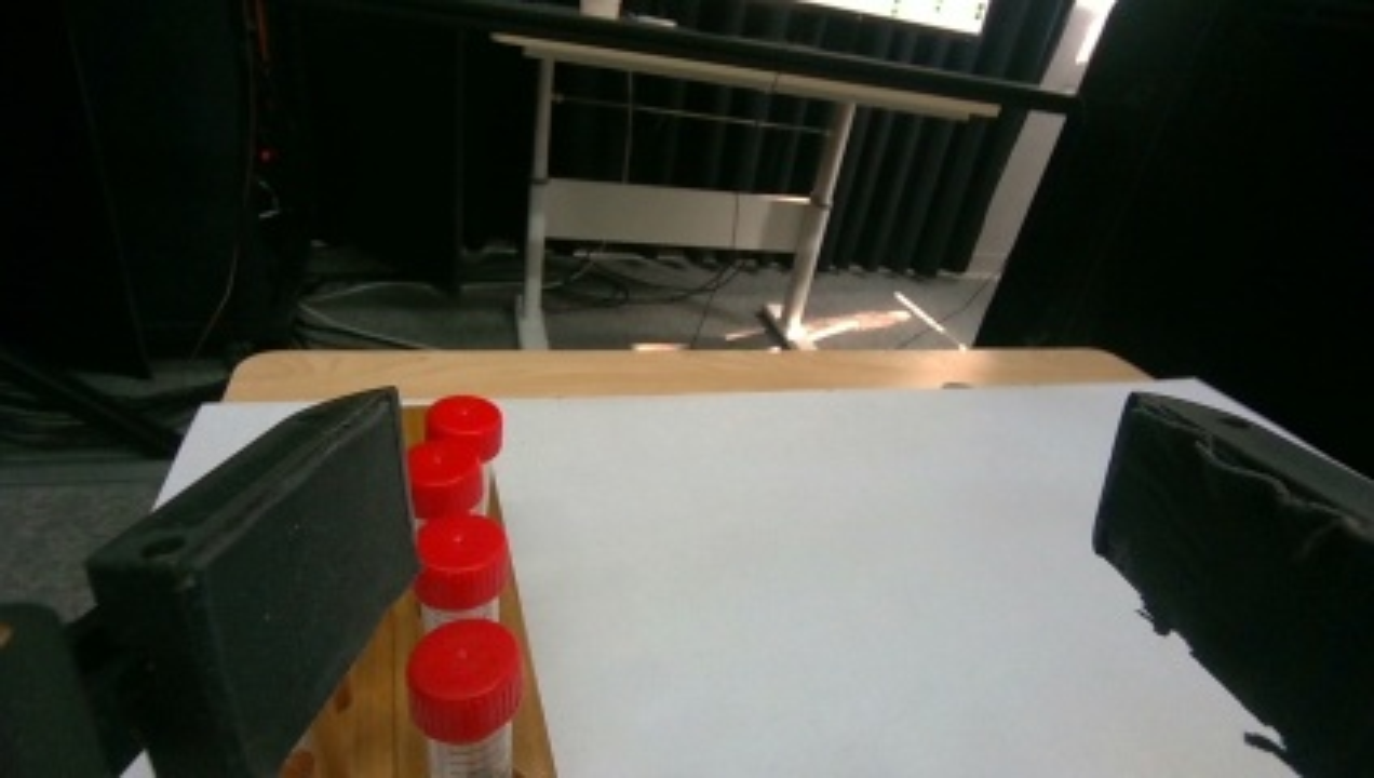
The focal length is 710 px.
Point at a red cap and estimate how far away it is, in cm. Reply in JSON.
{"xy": [465, 679], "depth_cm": 13.1}
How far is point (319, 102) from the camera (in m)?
1.732
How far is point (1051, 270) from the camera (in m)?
1.525
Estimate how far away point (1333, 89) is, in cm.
104.8
